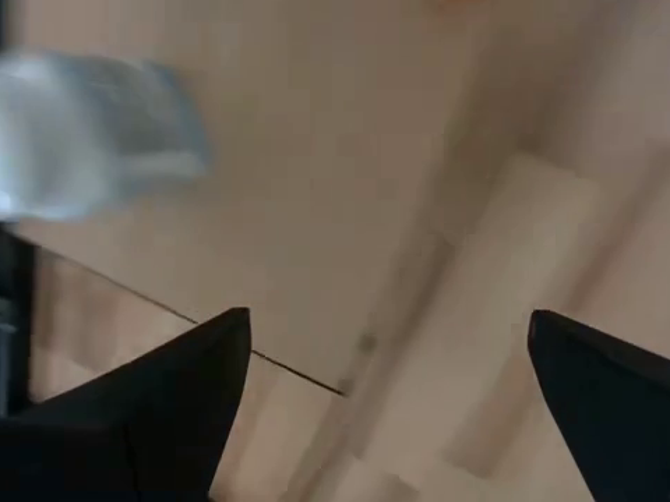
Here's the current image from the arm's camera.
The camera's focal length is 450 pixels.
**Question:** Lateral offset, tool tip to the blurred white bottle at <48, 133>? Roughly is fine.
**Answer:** Should be 4 inches left.

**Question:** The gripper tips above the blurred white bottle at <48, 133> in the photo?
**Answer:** No.

